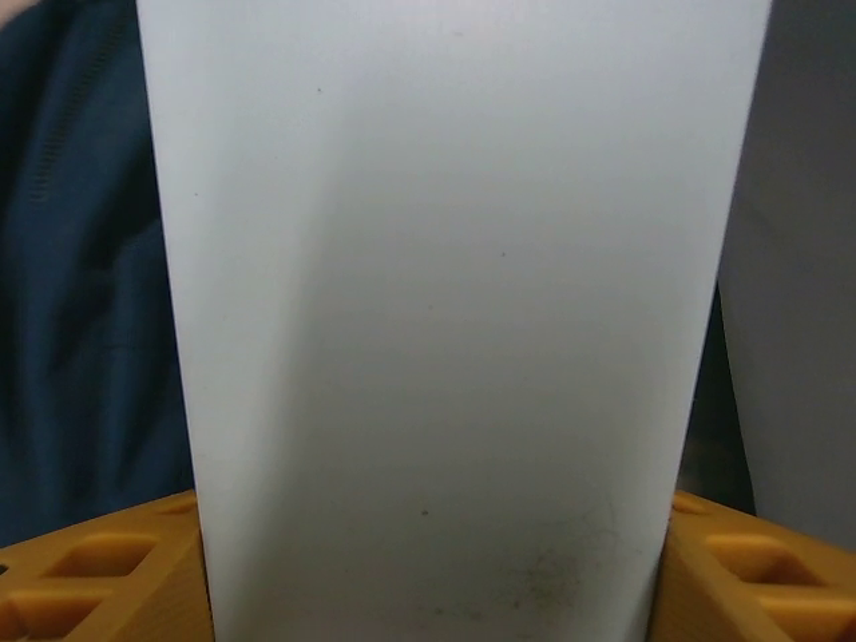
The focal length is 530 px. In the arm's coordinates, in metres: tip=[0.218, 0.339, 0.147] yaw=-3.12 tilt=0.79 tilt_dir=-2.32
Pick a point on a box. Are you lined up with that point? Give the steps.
Box: pixel (440, 308)
Spot straight below the gripper: (428, 507)
Error right in the image ≈ -0.020 m, ignoring height (the point only appears right of the landing spot because of the viewpoint)
Error up in the image ≈ 0.032 m
Image right, in the arm's axes = (cos(yaw), sin(yaw)) = (cos(-3.12), sin(-3.12)) = (-1.000, -0.022)
Image up, in the arm's axes = (-sin(yaw), cos(yaw)) = (0.022, -1.000)
Move = error right · image right + error up · image up = -0.020 · (-1.000, -0.022) + 0.032 · (0.022, -1.000) = (0.021, -0.032) m
Goal = tip + move = (0.218, 0.339) + (0.021, -0.032) = (0.239, 0.307) m
Length of the move = √(0.021² + (-0.032)²) = 0.038 m
Lined up (within 0.02 m)? 0.038 ≥ 0.02, so no
